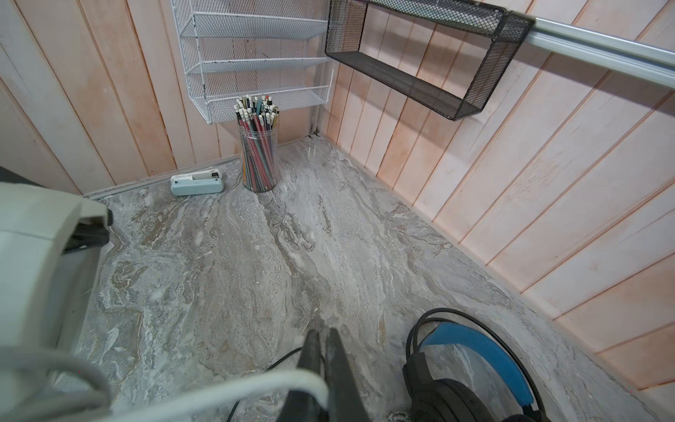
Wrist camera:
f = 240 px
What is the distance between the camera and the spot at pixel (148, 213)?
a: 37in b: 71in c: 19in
c: 19in

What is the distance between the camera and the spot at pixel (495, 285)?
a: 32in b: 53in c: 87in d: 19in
d: 19in

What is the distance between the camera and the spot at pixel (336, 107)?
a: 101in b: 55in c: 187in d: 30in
d: 30in

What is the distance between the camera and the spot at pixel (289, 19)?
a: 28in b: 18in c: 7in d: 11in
b: 18in

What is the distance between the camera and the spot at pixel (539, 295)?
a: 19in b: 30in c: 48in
a: 19in

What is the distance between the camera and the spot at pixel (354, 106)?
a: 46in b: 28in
b: 28in

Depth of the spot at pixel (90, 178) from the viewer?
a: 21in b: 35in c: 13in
a: 21in

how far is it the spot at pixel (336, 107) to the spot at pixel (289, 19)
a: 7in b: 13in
b: 13in

